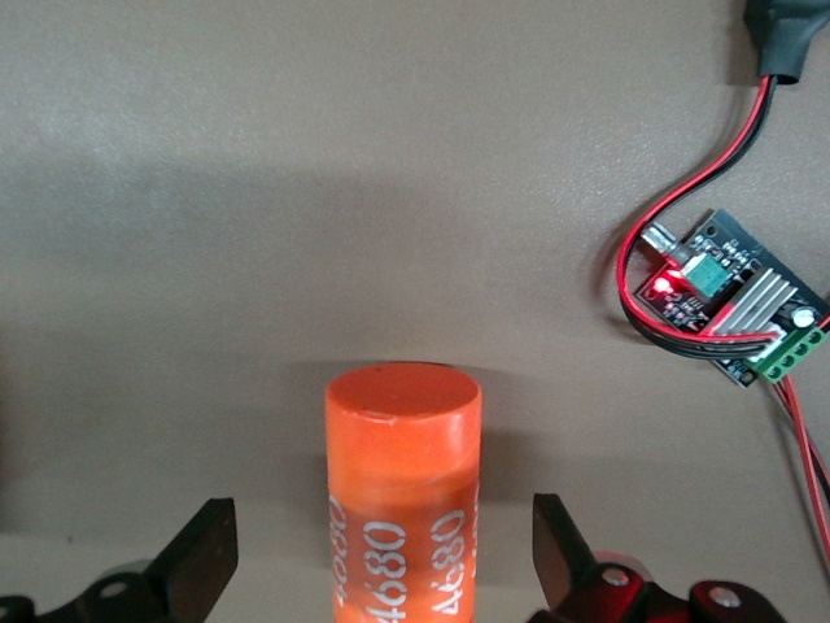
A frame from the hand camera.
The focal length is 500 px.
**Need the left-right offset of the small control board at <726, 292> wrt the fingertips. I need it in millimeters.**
For the small control board at <726, 292>: 107 mm to the right.

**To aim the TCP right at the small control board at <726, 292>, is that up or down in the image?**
Up from the camera's view.

